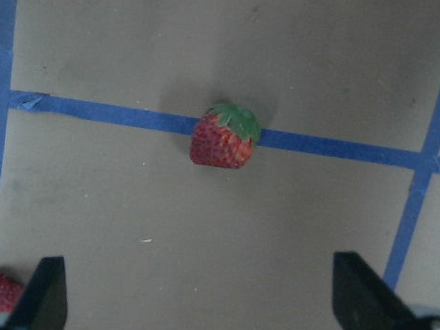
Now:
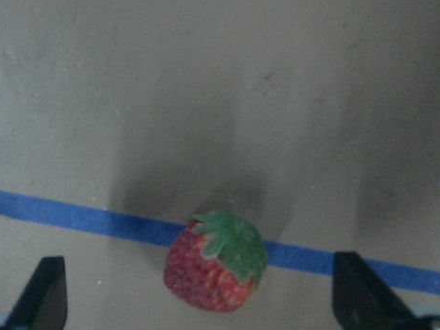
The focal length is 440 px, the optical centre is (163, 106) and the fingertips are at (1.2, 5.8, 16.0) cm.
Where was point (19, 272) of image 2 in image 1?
[87, 158]
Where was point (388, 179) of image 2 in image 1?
[343, 79]
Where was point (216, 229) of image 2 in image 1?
[224, 110]
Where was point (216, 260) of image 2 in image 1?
[226, 127]
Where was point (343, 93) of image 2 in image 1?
[308, 18]
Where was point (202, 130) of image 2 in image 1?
[211, 49]
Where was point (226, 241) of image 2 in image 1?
[232, 116]
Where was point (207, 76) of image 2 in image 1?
[213, 10]
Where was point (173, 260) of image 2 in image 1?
[197, 133]
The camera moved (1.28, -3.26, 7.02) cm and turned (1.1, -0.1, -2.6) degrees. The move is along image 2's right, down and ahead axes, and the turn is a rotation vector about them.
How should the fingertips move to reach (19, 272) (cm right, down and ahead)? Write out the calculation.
Same point in image 1: (87, 158)
Lens distortion: small
With the camera's turn undone = (87, 158) rotated by (-1.1, 0.1, 2.6) degrees = (85, 163)
Parallax in y = 163 - 272 = -109 px
Pixels from centre = 163 - 106 = 57 px
Depth = (focal length * move down - pixels from centre * move ahead) / parallax = (440 * (-3.26) - 57 * 7.02) / (-109) = (-1434.4 - 400.14) / (-109) = -1834.54 / (-109) = 16.8 cm
Right of the camera = (x - centre x) * depth / focal length = (19 - 163) * 16.8 / 440 = -5.5 cm
Down from the camera = (y - centre y) * depth / focal length = (272 - 106) * 16.8 / 440 = 6.3 cm
From the fingertips = (right, down, depth) - fingertips = (-5.5, 6.3, 16.8) - (1.2, 5.8, 16.0) = (-6.7, 0.5, 0.8) cm
Would the fingertips close on that exact spot? no
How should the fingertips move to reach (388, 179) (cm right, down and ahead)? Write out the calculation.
Same point in image 1: (343, 79)
Lens distortion: small
With the camera's turn undone = (343, 79) rotated by (-1.1, 0.1, 2.6) degrees = (345, 96)
Parallax in y = 96 - 179 = -83 px
Pixels from centre = 96 - 106 = -10 px
Depth = (focal length * move down - pixels from centre * move ahead) / parallax = (440 * (-3.26) - (-10) * 7.02) / (-83) = (-1434.4 - (-70.2)) / (-83) = -1364.2 / (-83) = 16.4 cm
Right of the camera = (x - centre x) * depth / focal length = (388 - 163) * 16.4 / 440 = 8.4 cm
Down from the camera = (y - centre y) * depth / focal length = (179 - 106) * 16.4 / 440 = 2.7 cm
From the fingertips = (right, down, depth) - fingertips = (8.4, 2.7, 16.4) - (1.2, 5.8, 16.0) = (7.2, -3.1, 0.4) cm
Would the fingertips close on that exact spot? no
